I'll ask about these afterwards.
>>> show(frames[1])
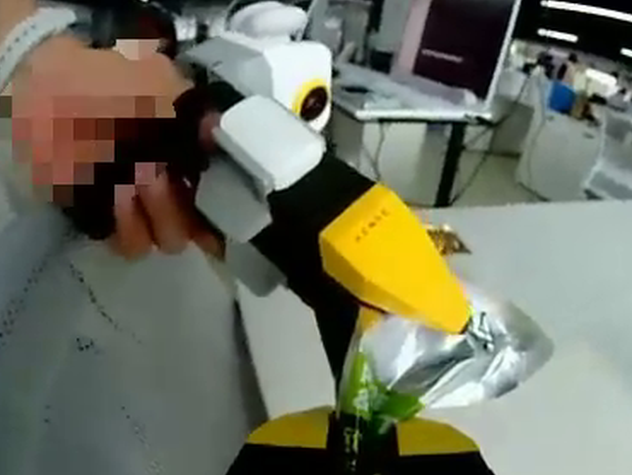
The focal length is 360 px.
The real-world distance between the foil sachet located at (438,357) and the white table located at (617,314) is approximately 370 millimeters.
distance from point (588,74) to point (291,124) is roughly 5301 millimeters
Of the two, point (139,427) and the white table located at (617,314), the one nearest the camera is point (139,427).
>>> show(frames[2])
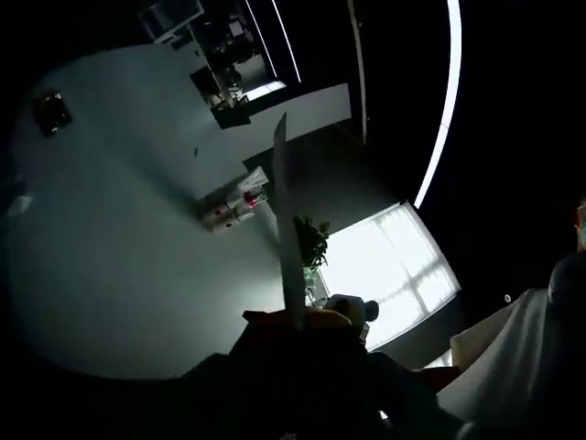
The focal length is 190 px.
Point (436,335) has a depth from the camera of 1731 millimeters.
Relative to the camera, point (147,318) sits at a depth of 160 millimeters.
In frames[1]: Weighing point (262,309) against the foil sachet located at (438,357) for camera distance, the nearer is the foil sachet located at (438,357).
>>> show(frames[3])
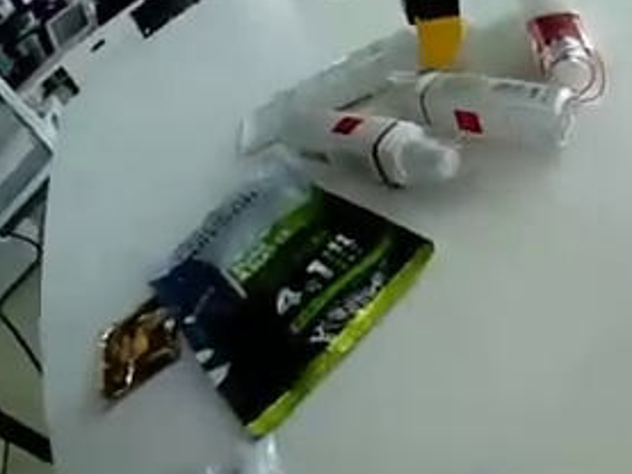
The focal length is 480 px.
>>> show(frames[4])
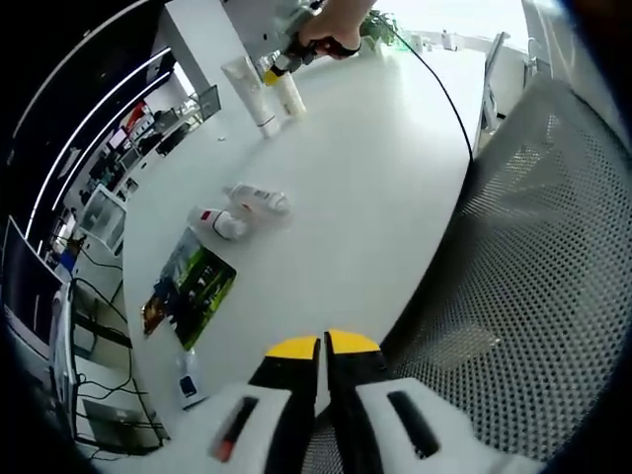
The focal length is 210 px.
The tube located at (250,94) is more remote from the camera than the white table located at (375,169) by 66 millimeters.
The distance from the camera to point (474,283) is 132 millimeters.
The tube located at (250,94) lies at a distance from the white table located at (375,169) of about 276 millimeters.
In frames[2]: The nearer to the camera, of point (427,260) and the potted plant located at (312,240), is the potted plant located at (312,240).
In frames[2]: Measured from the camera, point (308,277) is 1393 millimeters away.
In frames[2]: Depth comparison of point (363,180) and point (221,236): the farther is point (363,180).
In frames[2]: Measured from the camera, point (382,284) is 2343 millimeters away.
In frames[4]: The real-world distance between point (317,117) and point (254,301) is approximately 368 millimeters.
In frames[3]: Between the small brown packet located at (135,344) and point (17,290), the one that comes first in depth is the small brown packet located at (135,344).
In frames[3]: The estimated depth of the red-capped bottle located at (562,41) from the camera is 232 millimeters.
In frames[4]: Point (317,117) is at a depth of 378 millimeters.
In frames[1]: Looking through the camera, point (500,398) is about 226 millimeters away.
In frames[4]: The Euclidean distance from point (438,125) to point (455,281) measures 257 millimeters.
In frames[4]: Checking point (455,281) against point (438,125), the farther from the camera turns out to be point (438,125).
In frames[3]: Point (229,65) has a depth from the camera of 532 millimeters.
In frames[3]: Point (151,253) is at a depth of 327 millimeters.
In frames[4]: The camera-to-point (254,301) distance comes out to 188 millimeters.
